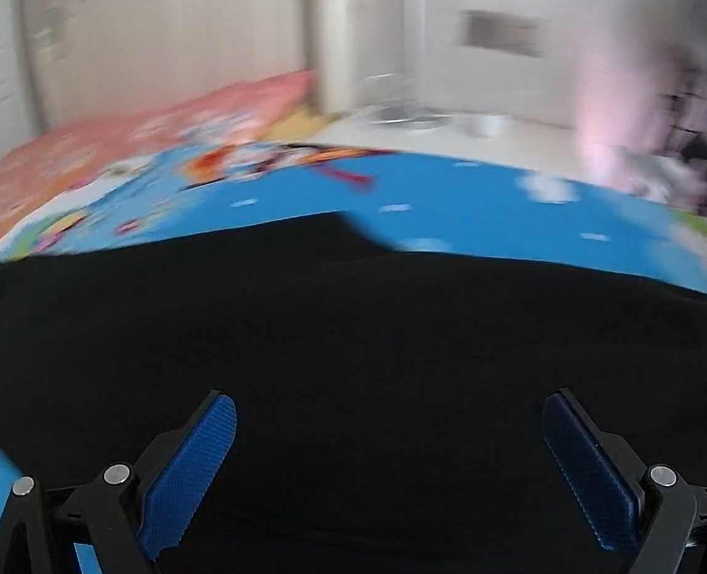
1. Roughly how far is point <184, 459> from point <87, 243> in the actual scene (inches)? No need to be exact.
18 inches
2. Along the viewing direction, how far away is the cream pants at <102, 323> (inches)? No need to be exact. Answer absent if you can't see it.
absent
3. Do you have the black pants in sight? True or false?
true
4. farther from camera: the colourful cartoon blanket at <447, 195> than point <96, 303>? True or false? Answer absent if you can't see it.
true
